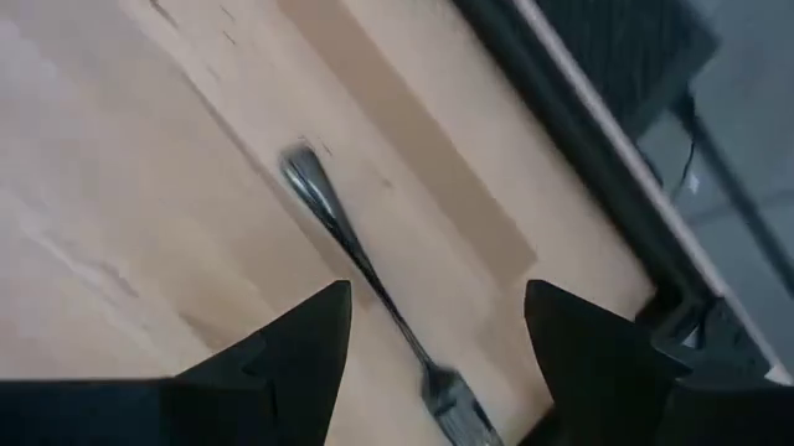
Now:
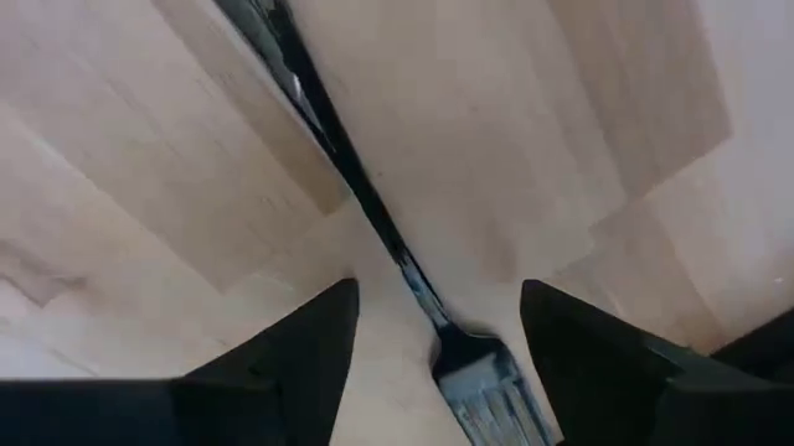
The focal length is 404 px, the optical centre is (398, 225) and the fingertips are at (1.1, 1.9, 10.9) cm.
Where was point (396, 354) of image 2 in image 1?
[393, 384]
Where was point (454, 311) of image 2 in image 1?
[431, 355]
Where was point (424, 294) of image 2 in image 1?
[415, 344]
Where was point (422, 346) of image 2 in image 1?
[413, 377]
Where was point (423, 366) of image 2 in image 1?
[418, 391]
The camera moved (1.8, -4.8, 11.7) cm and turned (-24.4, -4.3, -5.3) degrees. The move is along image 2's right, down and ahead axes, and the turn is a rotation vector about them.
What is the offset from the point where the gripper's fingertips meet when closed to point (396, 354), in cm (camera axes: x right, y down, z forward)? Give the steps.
Match in image 1: (393, 384)
Lens distortion: small
Without the rotation = (393, 384) rotated by (24.4, 4.3, 5.3) degrees = (417, 205)
Disparity in y = 205 - 354 = -149 px
Pixels from centre = 205 - 225 = -20 px
Depth = (focal length · move down - pixels from centre · move ahead) / disparity = (404 · (-4.8) - (-20) · 11.7) / (-149) = (-1939.2 - (-234)) / (-149) = -1705.2 / (-149) = 11.4 cm
Right of the camera = (x - centre x) · depth / focal length = (396 - 398) · 11.4 / 404 = -0.1 cm
Down from the camera = (y - centre y) · depth / focal length = (354 - 225) · 11.4 / 404 = 3.6 cm
Offset = (right, down, depth) - fingertips = (-0.1, 3.6, 11.4) - (1.1, 1.9, 10.9) = (-1.2, 1.7, 0.5) cm
Between the fingers? no
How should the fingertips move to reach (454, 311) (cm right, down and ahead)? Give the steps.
Match in image 1: (431, 355)
Lens distortion: small
Without the rotation = (431, 355) rotated by (24.4, 4.3, 5.3) degrees = (456, 183)
Disparity in y = 183 - 311 = -128 px
Pixels from centre = 183 - 225 = -42 px
Depth = (focal length · move down - pixels from centre · move ahead) / disparity = (404 · (-4.8) - (-42) · 11.7) / (-128) = (-1939.2 - (-491.4)) / (-128) = -1447.8 / (-128) = 11.3 cm
Right of the camera = (x - centre x) · depth / focal length = (454 - 398) · 11.3 / 404 = 1.6 cm
Down from the camera = (y - centre y) · depth / focal length = (311 - 225) · 11.3 / 404 = 2.4 cm
Offset = (right, down, depth) - fingertips = (1.6, 2.4, 11.3) - (1.1, 1.9, 10.9) = (0.5, 0.5, 0.4) cm
Between the fingers? yes
